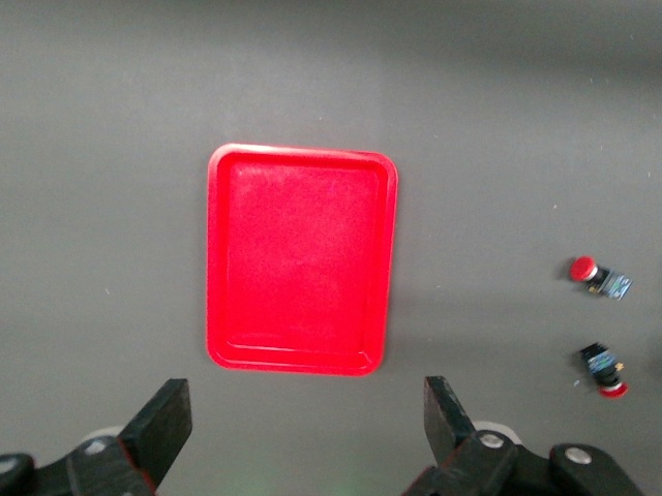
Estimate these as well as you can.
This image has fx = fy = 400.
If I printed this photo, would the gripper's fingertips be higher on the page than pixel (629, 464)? Yes.
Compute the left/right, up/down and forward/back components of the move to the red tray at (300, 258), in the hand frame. Move the gripper 4.1 centimeters left, 1.4 centimeters up and 44.3 centimeters forward.
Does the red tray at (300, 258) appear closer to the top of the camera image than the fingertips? Yes.
